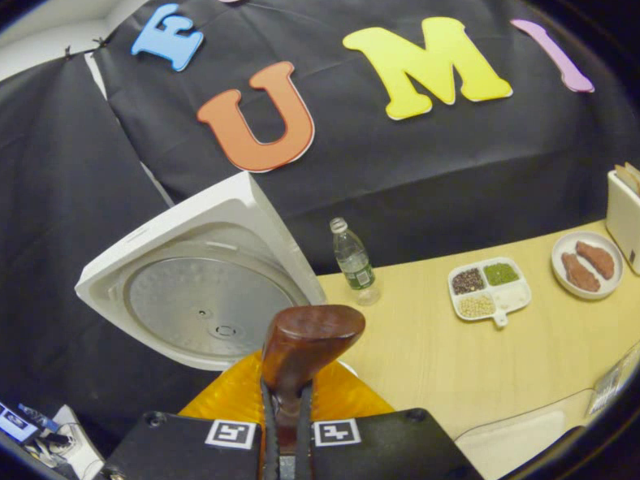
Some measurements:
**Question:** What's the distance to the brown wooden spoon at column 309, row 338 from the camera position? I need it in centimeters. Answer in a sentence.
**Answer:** Relative to the camera, the brown wooden spoon at column 309, row 338 sits at a depth of 7.2 centimeters.

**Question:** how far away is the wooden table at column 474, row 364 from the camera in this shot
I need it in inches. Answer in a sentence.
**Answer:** Along the camera's viewing axis, the wooden table at column 474, row 364 is 12.7 inches out.

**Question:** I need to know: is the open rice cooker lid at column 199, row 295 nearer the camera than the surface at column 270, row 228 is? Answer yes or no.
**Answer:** No

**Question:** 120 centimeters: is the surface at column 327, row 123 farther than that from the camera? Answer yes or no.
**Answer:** No

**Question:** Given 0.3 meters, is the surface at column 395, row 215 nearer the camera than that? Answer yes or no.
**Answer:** No

